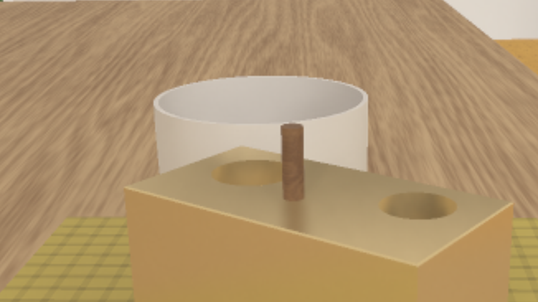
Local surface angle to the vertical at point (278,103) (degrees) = 1
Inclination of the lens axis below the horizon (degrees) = 17
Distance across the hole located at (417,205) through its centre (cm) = 2.3
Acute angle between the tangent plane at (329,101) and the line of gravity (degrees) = 0
